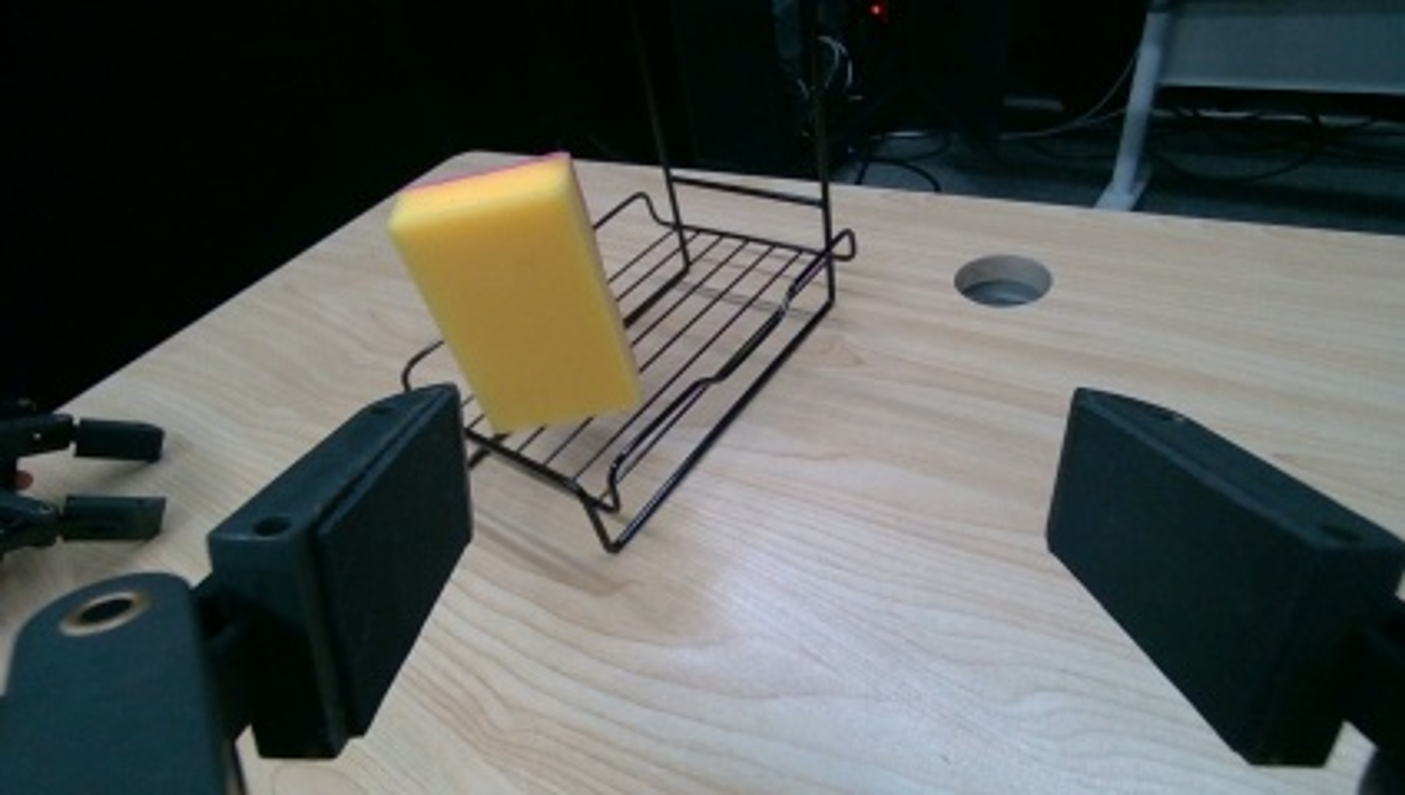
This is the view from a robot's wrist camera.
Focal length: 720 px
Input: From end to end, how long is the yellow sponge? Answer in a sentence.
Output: Judging from the image, the yellow sponge is about 10.9cm long.
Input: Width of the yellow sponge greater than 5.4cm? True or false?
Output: True.
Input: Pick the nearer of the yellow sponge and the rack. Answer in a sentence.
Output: From the camera's viewpoint, the closer of the yellow sponge and the rack is the yellow sponge.
